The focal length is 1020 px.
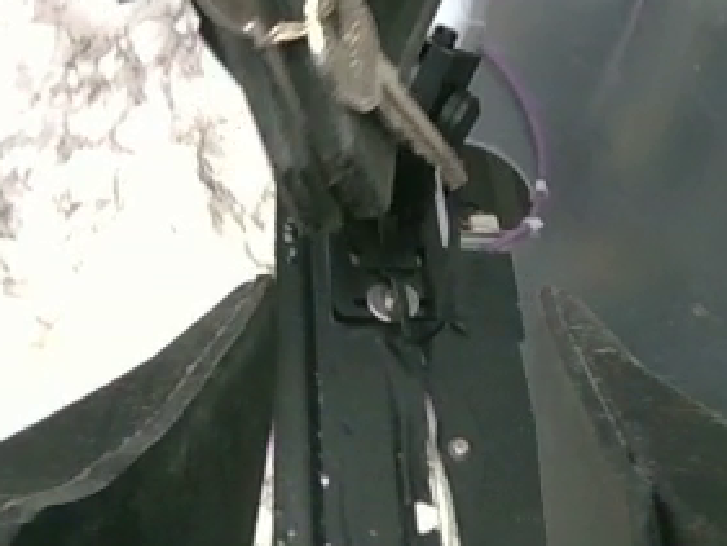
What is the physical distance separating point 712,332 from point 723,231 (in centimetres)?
8.9

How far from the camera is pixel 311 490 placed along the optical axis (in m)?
0.534

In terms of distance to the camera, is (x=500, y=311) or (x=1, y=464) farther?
(x=500, y=311)

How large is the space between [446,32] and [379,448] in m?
0.223

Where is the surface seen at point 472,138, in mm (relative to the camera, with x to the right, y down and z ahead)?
(77, -95, 703)

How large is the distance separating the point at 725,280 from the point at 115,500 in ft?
2.088

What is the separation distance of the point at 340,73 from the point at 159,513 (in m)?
0.069

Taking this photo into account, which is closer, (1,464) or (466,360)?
(1,464)

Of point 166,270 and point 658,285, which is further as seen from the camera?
point 658,285

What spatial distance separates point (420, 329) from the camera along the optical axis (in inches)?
23.39

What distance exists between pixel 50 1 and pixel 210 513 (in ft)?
2.266

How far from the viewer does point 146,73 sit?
0.694m

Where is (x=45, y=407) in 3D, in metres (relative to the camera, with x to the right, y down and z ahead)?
(-0.161, 0.068, 0.540)

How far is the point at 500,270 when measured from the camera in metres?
0.635

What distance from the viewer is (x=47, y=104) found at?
0.664 m

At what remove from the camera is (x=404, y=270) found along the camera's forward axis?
24.08 inches

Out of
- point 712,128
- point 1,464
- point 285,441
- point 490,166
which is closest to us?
point 1,464

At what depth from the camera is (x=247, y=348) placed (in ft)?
0.390

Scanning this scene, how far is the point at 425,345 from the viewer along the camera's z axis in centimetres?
59.3

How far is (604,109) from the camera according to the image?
2.439 ft

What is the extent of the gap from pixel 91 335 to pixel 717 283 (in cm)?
39.2

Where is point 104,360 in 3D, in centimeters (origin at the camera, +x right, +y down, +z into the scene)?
(-13.7, 4.6, 56.0)

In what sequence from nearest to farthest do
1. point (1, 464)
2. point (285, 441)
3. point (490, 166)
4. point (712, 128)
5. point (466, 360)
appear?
point (1, 464) < point (285, 441) < point (466, 360) < point (490, 166) < point (712, 128)
